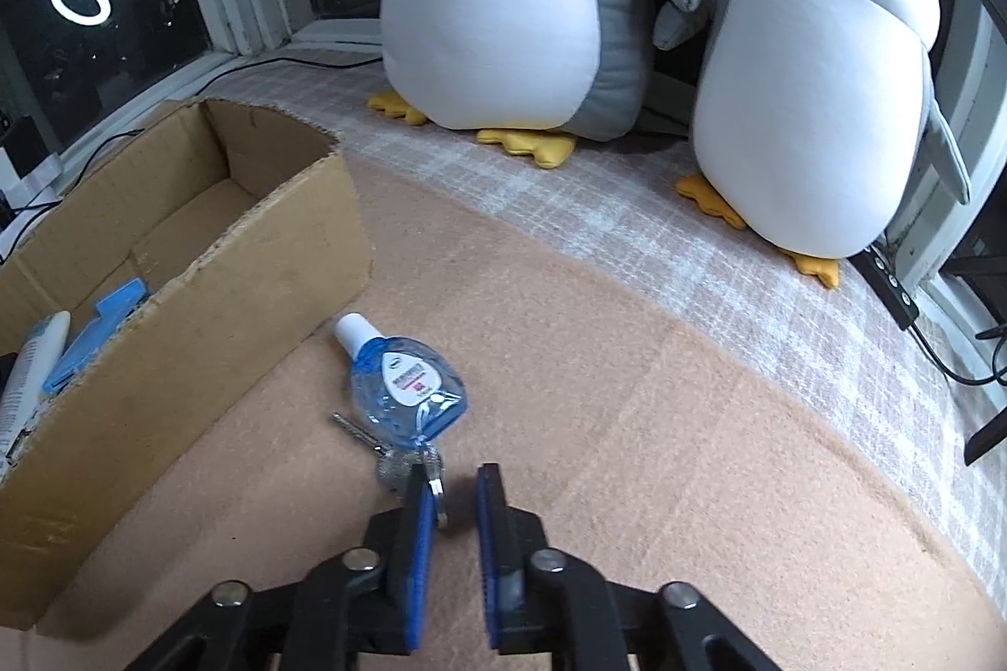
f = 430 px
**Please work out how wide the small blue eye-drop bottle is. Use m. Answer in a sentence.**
Width-wise, the small blue eye-drop bottle comes in at 0.030 metres.

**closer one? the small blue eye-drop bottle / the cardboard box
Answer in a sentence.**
Of the small blue eye-drop bottle and the cardboard box, the shallower in depth is the small blue eye-drop bottle.

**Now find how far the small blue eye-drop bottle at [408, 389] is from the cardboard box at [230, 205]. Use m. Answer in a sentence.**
From the cardboard box at [230, 205] to the small blue eye-drop bottle at [408, 389] it is 0.172 metres.

